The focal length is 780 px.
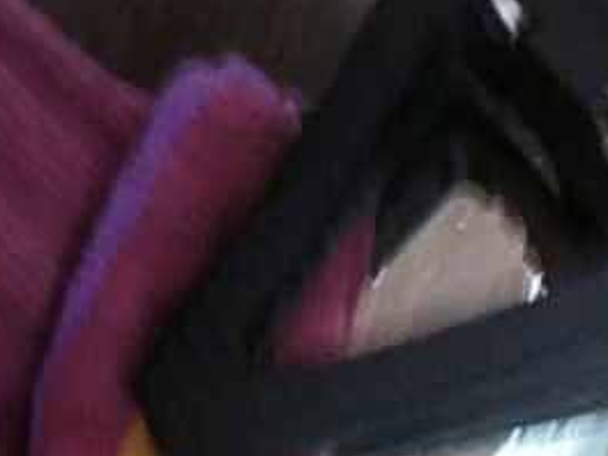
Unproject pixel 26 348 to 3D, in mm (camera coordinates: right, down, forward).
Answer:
(-32, 14, 84)

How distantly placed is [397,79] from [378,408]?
37mm

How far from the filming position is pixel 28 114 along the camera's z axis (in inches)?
3.24

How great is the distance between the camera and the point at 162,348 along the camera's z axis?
86 mm

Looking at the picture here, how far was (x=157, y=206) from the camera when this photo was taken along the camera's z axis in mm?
92

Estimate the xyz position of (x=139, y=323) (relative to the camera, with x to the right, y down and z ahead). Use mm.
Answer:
(-19, 11, 88)

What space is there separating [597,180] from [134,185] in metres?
0.05

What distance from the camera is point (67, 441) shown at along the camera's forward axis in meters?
0.08

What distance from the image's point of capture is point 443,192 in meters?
0.12

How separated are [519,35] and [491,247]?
149mm

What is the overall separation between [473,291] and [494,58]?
134mm

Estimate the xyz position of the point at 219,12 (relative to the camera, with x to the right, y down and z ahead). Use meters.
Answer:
(-0.012, -0.032, 0.113)

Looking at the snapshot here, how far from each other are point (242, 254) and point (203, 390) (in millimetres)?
16

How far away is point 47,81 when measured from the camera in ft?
0.27

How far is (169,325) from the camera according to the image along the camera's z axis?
88 mm

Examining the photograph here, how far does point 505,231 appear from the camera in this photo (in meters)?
0.24

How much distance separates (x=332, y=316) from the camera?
0.307 ft

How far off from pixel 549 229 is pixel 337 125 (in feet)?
0.12
